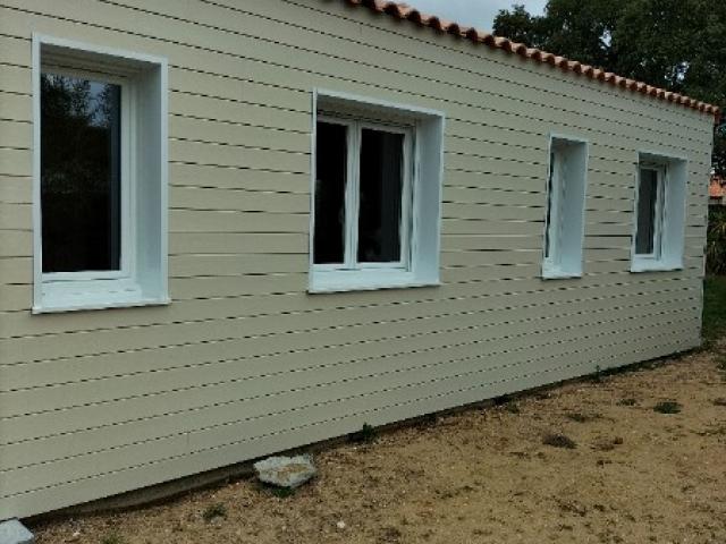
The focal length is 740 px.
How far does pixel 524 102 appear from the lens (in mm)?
6938

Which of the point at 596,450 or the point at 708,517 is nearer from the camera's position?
the point at 708,517

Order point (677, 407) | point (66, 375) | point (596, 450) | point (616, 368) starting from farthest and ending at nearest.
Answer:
point (616, 368)
point (677, 407)
point (596, 450)
point (66, 375)

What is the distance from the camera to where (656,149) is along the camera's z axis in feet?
29.1

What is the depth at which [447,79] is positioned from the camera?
611 cm

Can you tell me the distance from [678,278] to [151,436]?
25.1ft

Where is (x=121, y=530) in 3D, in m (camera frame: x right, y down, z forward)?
(-1.32, 1.42, 4.06)

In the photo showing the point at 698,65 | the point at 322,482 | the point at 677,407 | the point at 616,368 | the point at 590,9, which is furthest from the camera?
the point at 590,9

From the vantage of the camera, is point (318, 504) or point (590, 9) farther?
point (590, 9)

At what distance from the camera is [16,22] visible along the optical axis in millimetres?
3664

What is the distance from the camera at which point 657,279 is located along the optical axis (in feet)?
30.3

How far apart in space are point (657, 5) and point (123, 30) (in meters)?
18.4

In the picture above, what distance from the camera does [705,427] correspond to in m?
6.52

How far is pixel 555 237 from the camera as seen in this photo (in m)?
7.98

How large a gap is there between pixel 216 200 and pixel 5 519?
6.90 feet

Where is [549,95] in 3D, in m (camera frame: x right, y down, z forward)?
(1.83, -1.73, 7.25)

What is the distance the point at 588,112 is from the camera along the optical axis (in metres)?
7.78

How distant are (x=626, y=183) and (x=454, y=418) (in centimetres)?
376

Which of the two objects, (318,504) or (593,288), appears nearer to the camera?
(318,504)

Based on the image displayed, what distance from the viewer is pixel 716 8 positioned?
1759 cm

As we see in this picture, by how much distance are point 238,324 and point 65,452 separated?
4.25ft

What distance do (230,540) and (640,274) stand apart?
21.4 feet

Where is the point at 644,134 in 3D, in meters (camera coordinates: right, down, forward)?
(3.30, -1.61, 8.65)
